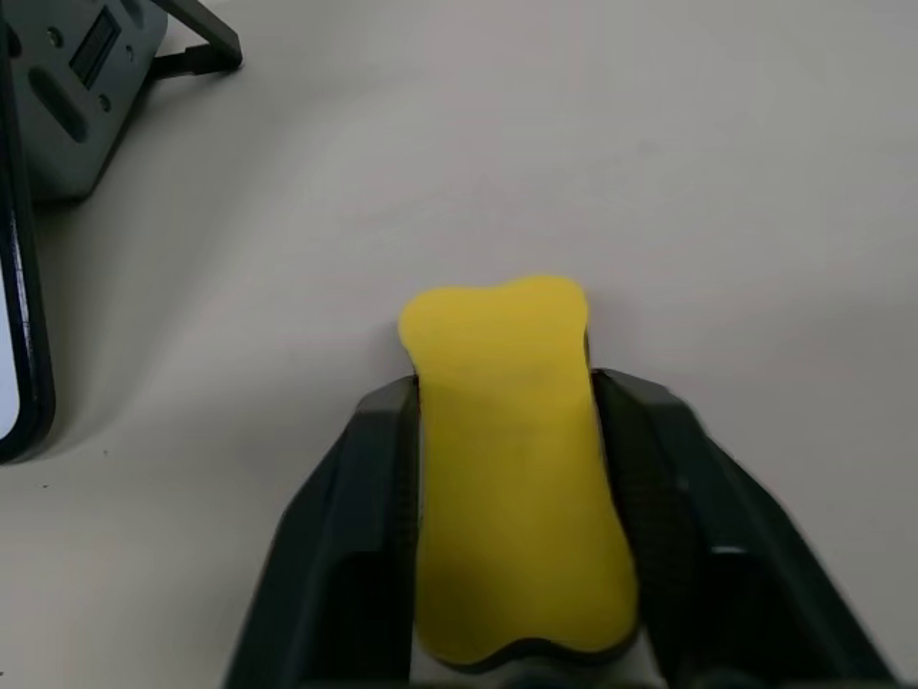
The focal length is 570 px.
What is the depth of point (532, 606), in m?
0.079
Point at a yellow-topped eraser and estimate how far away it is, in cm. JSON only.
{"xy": [524, 559], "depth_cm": 8.3}
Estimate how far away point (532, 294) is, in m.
0.111
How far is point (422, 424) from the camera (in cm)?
9.6
